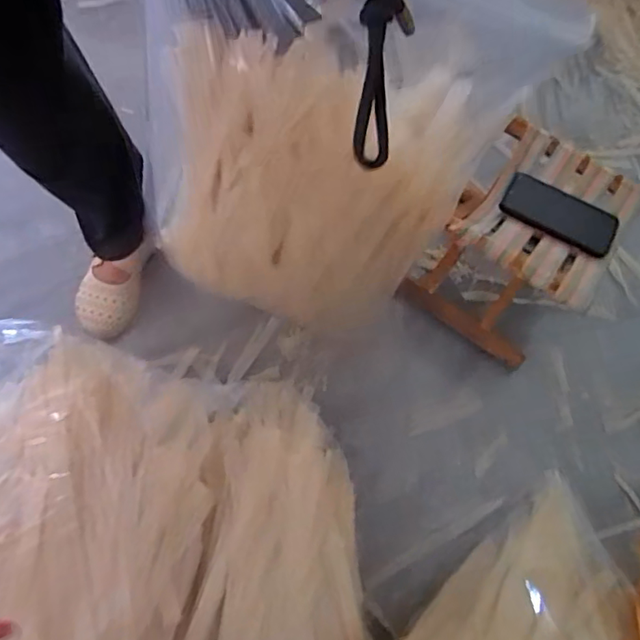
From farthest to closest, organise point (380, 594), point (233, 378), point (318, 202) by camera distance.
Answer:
point (233, 378) > point (380, 594) > point (318, 202)

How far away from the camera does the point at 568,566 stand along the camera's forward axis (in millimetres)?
649

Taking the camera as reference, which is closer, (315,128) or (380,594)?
(315,128)

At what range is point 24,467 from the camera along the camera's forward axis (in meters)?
0.571

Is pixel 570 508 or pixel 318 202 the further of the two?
pixel 570 508

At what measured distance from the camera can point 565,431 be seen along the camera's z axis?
0.793 meters

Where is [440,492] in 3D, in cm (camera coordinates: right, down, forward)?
(17.6, 25.3, 75.9)

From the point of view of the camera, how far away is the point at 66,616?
20.16 inches

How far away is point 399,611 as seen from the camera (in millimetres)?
683

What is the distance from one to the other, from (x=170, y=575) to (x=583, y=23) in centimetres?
154.4

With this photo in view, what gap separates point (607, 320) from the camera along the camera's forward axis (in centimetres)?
88.7

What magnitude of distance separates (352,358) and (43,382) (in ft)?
1.478

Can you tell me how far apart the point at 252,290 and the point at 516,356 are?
1.450 ft

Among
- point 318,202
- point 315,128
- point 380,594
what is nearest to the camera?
point 315,128

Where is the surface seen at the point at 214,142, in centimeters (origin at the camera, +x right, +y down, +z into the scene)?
(-10.9, -18.4, 54.0)

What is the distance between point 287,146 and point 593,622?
0.628 m

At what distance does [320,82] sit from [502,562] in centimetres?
58.9

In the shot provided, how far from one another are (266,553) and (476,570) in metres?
0.270

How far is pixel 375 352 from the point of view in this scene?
0.863 meters

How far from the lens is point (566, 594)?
612 millimetres

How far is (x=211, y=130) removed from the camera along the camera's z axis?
0.531 m

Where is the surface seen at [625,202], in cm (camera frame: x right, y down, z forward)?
(44.3, -17.0, 74.1)

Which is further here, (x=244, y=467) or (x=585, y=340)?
(x=585, y=340)
